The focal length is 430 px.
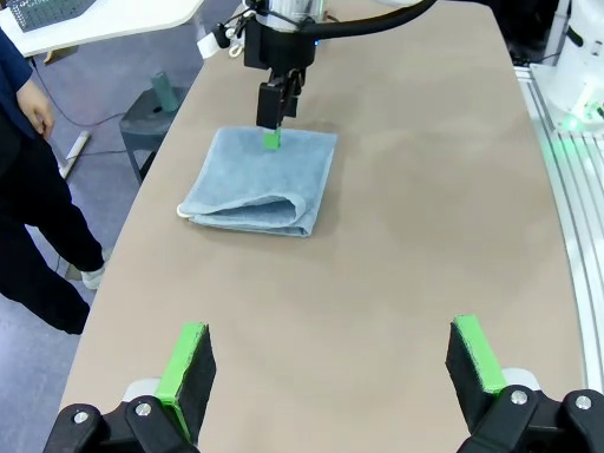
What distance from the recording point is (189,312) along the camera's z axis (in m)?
0.492

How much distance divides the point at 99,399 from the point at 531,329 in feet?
1.649

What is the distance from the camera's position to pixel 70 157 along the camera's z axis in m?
2.014

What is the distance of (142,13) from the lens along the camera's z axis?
3.337 feet

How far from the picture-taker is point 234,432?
40.6 centimetres

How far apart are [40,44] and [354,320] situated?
47.99 inches

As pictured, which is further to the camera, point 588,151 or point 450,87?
point 588,151

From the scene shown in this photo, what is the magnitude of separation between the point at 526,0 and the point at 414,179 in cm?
211.9

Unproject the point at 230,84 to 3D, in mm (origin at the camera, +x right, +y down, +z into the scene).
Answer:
(-132, -257, 743)

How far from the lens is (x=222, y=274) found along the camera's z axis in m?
0.517

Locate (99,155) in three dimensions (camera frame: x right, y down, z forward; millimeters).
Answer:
(-1061, -363, 2049)

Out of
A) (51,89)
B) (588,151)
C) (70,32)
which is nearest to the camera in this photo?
(588,151)

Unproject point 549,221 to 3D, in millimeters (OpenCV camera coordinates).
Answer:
(325, -5, 500)

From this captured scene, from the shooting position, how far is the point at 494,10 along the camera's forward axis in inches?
68.02

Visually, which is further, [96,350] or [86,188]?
[86,188]

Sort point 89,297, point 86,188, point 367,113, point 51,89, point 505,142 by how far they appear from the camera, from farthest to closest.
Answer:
point 51,89
point 86,188
point 89,297
point 367,113
point 505,142

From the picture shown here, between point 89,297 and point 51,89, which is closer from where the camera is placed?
point 89,297

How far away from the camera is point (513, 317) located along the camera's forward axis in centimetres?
43.6

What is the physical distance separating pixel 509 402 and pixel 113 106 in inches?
101.68

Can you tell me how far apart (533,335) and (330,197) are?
0.310 meters

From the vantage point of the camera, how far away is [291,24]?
46.7 centimetres

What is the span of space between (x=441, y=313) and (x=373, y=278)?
8.9 cm

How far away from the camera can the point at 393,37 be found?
2.554 feet
